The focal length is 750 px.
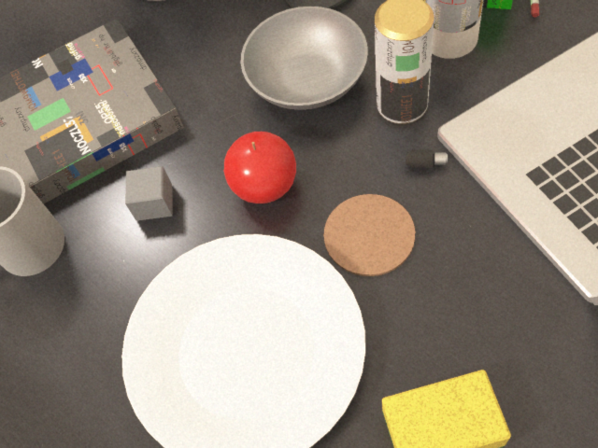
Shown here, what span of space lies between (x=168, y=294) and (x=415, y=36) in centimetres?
32.5

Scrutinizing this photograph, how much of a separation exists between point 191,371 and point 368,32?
427 millimetres

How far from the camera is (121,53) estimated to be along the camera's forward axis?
2.703 ft

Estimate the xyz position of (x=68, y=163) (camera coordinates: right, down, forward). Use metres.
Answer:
(-0.235, -0.061, 0.760)

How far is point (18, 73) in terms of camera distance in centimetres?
82.7

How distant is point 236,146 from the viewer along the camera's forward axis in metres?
0.718

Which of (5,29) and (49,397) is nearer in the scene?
(49,397)

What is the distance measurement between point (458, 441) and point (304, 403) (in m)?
0.134

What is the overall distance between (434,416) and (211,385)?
198mm

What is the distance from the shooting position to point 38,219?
703 mm

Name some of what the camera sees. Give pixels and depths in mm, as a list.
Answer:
- plug (425, 159): 740 mm
- bowl (304, 57): 834 mm
- block (149, 193): 730 mm
- mug (7, 241): 683 mm

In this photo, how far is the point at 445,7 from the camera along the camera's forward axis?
29.60 inches

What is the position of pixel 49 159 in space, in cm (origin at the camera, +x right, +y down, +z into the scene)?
(-25.7, -6.7, 76.6)

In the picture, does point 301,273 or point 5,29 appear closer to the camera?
point 301,273

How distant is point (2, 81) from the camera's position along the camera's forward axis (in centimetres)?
82.4

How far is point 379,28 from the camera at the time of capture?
67.5cm

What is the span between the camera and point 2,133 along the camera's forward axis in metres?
0.789
